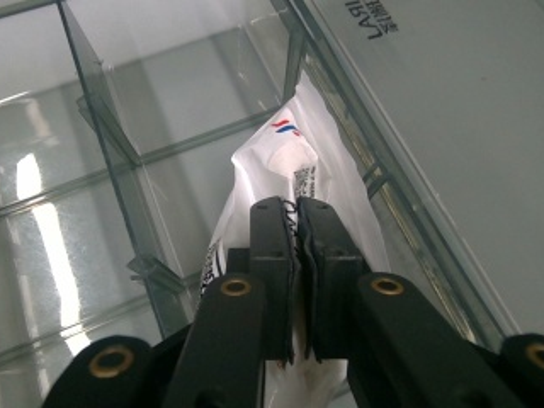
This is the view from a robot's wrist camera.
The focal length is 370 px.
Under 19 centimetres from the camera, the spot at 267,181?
Yes.

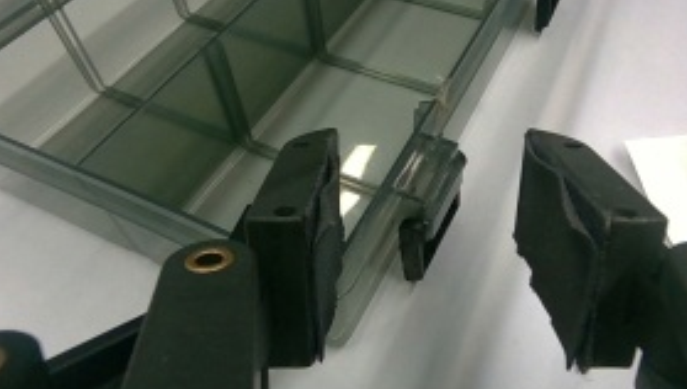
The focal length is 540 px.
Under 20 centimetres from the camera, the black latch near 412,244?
Yes.

